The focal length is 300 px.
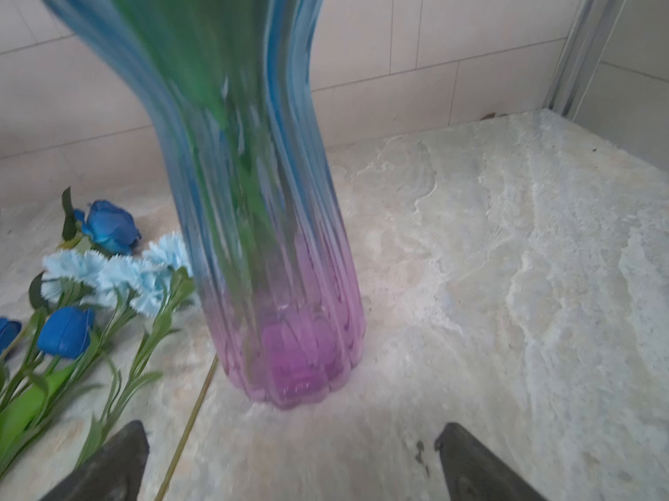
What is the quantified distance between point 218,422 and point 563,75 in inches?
23.52

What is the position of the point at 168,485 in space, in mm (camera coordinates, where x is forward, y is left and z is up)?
(166, 103, -135)

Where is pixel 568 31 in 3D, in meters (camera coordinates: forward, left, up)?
(0.459, -0.309, 0.275)

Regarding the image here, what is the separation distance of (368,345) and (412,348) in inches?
1.24

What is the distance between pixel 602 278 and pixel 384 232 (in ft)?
0.56

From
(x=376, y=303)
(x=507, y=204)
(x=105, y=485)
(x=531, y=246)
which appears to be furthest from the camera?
(x=507, y=204)

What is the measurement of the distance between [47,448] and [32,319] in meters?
0.11

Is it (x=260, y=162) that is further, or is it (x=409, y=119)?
(x=409, y=119)

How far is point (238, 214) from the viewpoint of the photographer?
12.2cm

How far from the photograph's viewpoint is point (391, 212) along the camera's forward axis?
1.125ft

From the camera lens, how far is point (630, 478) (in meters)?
0.17

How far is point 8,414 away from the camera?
18.0cm

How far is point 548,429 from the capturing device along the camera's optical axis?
0.603 feet

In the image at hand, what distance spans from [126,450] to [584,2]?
61.9 centimetres

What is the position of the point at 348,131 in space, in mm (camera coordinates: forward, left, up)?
(499, -18, 179)

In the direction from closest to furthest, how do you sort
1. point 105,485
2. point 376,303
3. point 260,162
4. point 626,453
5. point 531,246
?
point 105,485
point 260,162
point 626,453
point 376,303
point 531,246

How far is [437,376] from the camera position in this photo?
0.682 feet

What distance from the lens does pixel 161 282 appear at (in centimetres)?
23.7

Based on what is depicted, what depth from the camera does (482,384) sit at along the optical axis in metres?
0.20

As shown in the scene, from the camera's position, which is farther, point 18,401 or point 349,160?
point 349,160

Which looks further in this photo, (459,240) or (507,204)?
(507,204)

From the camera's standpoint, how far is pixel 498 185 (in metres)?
0.36

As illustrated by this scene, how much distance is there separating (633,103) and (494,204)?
0.787ft
